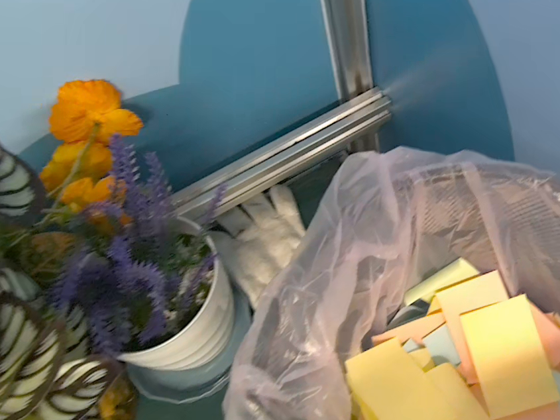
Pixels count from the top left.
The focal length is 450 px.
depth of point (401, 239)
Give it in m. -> The camera is 0.258 meters from point (401, 239).
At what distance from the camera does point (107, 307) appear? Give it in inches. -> Approximately 13.8 inches.
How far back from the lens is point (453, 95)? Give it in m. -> It's 0.383 meters away.
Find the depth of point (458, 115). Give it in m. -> The depth is 0.387 meters.
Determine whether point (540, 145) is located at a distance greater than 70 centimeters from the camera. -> No.
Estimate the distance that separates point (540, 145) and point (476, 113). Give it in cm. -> My estimate is 6.9 centimeters.
